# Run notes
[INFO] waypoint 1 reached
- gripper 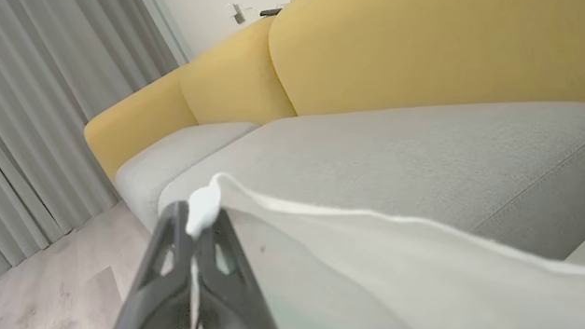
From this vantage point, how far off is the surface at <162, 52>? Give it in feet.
Close to 11.2 ft.

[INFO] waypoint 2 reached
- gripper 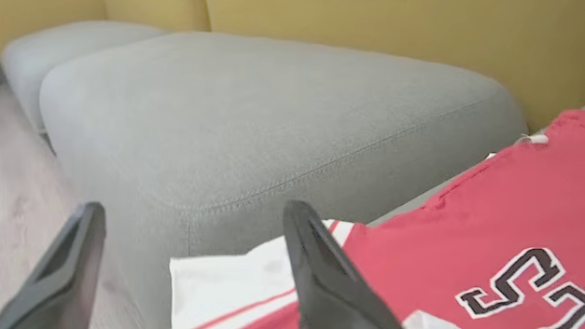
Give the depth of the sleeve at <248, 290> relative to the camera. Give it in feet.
It's 0.9 ft away.

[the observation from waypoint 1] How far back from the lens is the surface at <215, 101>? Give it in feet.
Its depth is about 7.1 ft.

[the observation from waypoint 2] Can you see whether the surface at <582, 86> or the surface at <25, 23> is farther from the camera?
My answer is the surface at <25, 23>.

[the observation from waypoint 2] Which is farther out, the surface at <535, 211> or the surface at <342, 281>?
Probably the surface at <535, 211>.

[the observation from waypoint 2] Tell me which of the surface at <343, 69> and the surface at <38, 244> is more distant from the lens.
Farther: the surface at <38, 244>

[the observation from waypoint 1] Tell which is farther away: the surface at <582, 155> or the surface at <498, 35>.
Farther: the surface at <498, 35>

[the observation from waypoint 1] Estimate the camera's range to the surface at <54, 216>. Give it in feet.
The depth is 10.1 ft.

